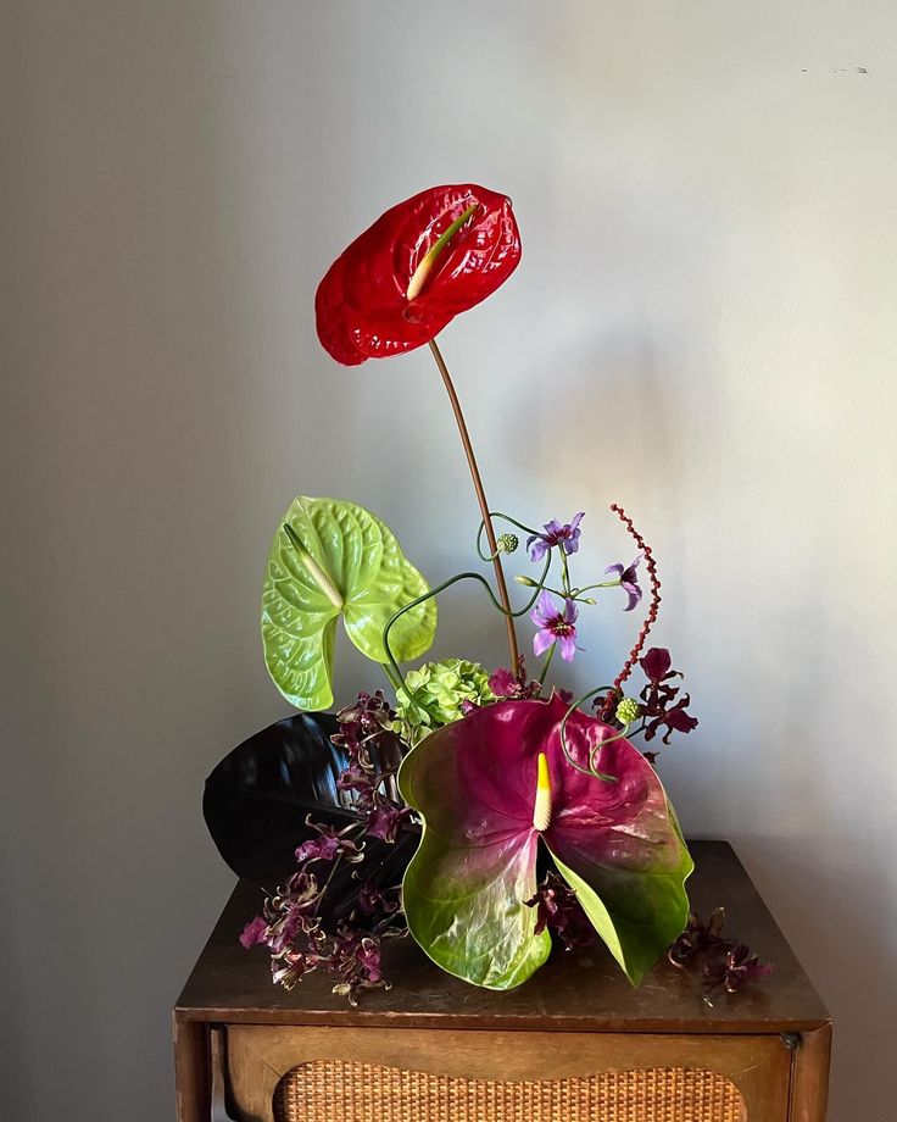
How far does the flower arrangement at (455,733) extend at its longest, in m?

0.460 metres

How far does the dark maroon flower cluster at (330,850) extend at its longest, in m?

0.177 metres

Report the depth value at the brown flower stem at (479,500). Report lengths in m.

0.992 metres

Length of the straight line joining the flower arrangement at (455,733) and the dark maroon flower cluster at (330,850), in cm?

10.4 centimetres

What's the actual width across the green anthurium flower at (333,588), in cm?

11.0 centimetres

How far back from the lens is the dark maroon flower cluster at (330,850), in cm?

89.4 centimetres

